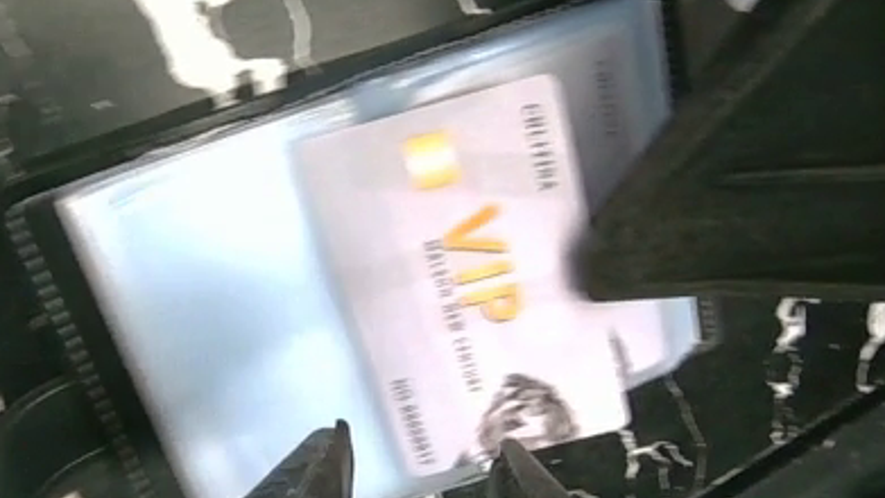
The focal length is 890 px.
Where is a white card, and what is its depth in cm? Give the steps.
Position in the image: (447, 202)
Edge pixels: (348, 313), (567, 254)
Size in the image = √((567 - 348)² + (313 - 254)²) = 227 px
Real size ≈ 4.8 cm
Depth = focal length × real size / size in the image = 890 × 4.8 / 227 = 18.8 cm
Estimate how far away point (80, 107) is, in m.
0.17
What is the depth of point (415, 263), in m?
0.19
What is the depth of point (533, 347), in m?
0.20
